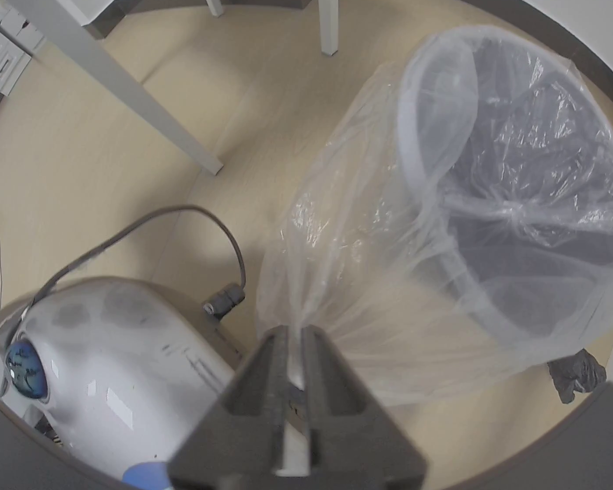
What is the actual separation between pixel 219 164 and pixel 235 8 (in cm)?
50.2

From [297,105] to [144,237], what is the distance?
38.2cm

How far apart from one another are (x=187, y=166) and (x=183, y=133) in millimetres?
148

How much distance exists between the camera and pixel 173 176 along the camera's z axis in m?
0.37

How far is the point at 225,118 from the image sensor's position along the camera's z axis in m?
0.37

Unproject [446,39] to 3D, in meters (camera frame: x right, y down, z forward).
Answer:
(0.100, -0.135, 0.102)

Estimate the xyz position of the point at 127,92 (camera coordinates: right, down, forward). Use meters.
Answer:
(-0.169, -0.138, 0.144)

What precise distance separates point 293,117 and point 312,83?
0.09 meters

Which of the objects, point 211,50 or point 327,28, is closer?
point 327,28

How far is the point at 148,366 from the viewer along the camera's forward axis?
0.11 m

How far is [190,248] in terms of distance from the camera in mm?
358

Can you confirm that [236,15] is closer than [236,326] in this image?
No

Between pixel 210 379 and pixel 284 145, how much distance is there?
0.34 meters

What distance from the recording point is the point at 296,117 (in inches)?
14.14

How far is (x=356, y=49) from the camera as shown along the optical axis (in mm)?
360

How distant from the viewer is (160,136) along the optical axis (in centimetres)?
38.5

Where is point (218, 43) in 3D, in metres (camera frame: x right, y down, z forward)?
(-0.206, -0.474, 0.385)

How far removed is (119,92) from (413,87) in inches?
9.65

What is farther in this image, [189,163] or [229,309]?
[189,163]

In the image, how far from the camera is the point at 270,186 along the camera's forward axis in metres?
0.35

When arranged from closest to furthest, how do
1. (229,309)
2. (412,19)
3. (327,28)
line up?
1. (229,309)
2. (327,28)
3. (412,19)

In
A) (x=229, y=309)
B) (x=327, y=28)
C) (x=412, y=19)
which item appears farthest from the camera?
(x=412, y=19)

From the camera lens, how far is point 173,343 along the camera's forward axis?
117 millimetres
